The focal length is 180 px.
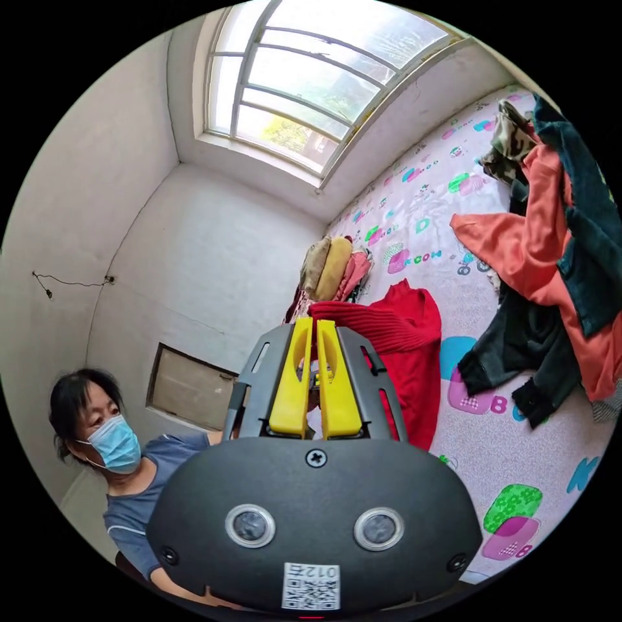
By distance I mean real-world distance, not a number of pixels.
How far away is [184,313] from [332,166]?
114.02 inches

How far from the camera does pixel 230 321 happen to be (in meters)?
2.535

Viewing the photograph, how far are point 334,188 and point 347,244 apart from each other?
1708 mm

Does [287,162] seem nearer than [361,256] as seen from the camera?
No

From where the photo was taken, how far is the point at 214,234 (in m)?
2.398

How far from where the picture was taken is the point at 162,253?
6.891 feet

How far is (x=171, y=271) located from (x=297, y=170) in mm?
2408

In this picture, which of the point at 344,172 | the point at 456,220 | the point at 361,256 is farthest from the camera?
the point at 344,172

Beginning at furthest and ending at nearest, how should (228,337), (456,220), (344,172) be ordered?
1. (228,337)
2. (344,172)
3. (456,220)

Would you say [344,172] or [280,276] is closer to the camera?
[344,172]

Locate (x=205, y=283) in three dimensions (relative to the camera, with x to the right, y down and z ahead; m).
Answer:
(-1.515, -0.468, 2.371)

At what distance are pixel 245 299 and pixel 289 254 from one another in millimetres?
994

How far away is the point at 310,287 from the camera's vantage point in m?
1.224

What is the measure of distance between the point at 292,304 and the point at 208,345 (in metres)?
1.420

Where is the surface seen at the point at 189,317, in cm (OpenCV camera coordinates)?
(-173.3, 3.2, 230.0)

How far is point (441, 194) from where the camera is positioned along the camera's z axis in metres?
0.766

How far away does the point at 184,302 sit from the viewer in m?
2.261

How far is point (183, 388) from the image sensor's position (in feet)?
7.608

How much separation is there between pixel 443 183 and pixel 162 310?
336.4 cm

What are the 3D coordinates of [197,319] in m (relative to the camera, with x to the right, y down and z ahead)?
(-1.621, 0.051, 2.344)

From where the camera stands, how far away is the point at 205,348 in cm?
240.4

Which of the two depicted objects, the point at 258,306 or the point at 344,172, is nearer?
the point at 344,172

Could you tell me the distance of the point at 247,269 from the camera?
260.1 centimetres
